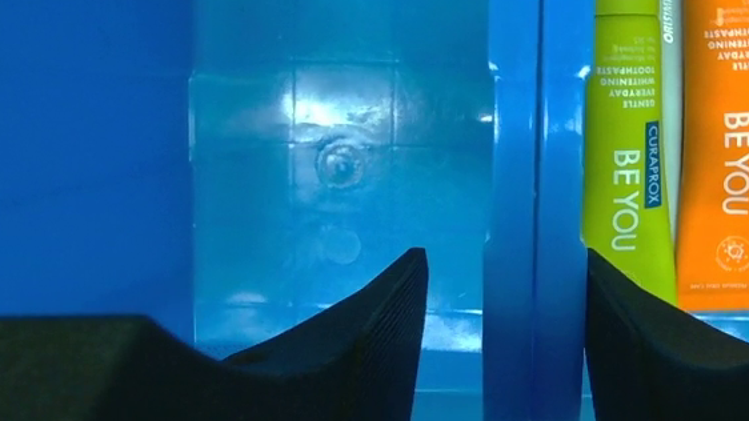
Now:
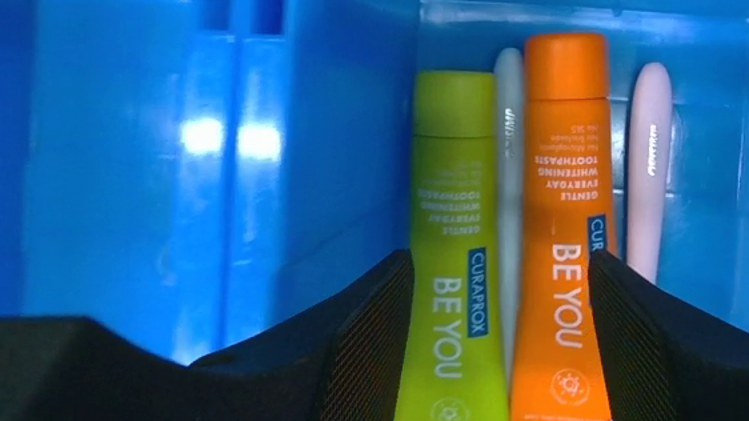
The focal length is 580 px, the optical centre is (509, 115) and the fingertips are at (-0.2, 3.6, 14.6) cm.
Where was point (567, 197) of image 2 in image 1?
[738, 67]
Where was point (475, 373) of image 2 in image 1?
[648, 244]
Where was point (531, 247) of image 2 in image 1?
[697, 119]
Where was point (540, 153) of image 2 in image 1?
[710, 28]
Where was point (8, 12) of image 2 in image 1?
out of view
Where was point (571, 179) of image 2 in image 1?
[741, 49]
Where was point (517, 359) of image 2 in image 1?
[681, 229]
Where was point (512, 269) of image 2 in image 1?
[682, 142]
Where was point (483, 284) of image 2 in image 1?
[657, 156]
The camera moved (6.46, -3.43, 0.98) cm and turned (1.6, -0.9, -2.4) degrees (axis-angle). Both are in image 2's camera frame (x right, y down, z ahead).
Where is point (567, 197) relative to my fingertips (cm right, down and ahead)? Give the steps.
In image 1: (738, 67)
Lens distortion: small
Corrected for the turn = (738, 67) rotated by (-1.6, 0.9, 2.4) degrees = (750, 93)
Disparity in x = 750 - 567 = 183 px
Pixels from centre = 750 - 509 = 241 px
Depth = (focal length · move right - pixels from centre · move ahead) / disparity = (580 · 6.46 - 241 · 0.98) / 183 = (3746.8 - 236.18) / 183 = 3510.62 / 183 = 19.2 cm
Right of the camera = (x - centre x) · depth / focal length = (567 - 509) · 19.2 / 580 = 1.9 cm
Down from the camera = (y - centre y) · depth / focal length = (197 - 115) · 19.2 / 580 = 2.7 cm
Offset = (right, down, depth) - fingertips = (1.9, 2.7, 19.2) - (-0.2, 3.6, 14.6) = (2.1, -0.9, 4.6) cm
Would closing now pinch that exact spot? no
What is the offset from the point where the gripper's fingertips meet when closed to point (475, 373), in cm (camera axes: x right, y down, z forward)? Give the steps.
In image 1: (648, 244)
Lens distortion: small
Corrected for the turn = (648, 244) rotated by (-1.6, 0.9, 2.4) degrees = (653, 268)
Disparity in x = 653 - 475 = 178 px
Pixels from centre = 653 - 509 = 144 px
Depth = (focal length · move right - pixels from centre · move ahead) / disparity = (580 · 6.46 - 144 · 0.98) / 178 = (3746.8 - 141.12) / 178 = 3605.68 / 178 = 20.3 cm
Right of the camera = (x - centre x) · depth / focal length = (475 - 509) · 20.3 / 580 = -1.2 cm
Down from the camera = (y - centre y) · depth / focal length = (373 - 115) · 20.3 / 580 = 9.0 cm
Offset = (right, down, depth) - fingertips = (-1.2, 9.0, 20.3) - (-0.2, 3.6, 14.6) = (-1.0, 5.4, 5.7) cm
Would closing now pinch that exact spot? no
